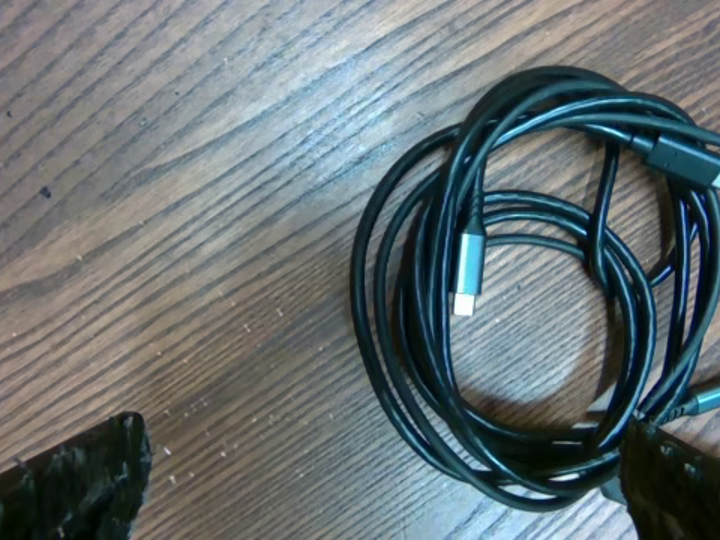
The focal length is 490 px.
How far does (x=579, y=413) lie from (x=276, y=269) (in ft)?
0.418

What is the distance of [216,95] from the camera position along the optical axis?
16.9 centimetres

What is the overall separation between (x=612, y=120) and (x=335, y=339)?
0.119 m

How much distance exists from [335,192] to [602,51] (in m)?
0.109

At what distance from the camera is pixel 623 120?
0.150 m

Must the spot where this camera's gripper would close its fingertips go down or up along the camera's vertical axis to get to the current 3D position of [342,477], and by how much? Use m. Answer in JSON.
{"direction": "down", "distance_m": 0.044}

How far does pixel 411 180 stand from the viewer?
0.568 ft

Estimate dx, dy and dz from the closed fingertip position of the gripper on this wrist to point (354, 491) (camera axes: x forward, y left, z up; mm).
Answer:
(89, 7, -50)

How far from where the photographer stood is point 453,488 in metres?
0.185

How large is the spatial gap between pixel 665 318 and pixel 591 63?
100mm

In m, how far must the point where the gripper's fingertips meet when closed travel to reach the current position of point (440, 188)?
0.085

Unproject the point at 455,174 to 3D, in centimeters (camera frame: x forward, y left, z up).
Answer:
(14.9, -3.0, 2.9)

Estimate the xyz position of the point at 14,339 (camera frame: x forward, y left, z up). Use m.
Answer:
(0.175, 0.119, -0.024)

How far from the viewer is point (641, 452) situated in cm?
8.5

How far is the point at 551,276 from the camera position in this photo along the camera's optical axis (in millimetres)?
178

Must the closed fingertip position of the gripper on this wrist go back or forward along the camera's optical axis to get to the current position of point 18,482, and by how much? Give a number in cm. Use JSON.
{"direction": "back", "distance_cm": 2.6}

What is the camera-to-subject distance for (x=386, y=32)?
6.61 inches

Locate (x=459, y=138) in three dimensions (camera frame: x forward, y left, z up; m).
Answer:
(0.150, -0.031, 0.041)

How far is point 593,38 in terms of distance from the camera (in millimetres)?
169

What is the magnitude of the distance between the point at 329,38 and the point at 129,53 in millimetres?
67

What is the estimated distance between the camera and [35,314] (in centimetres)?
17.5
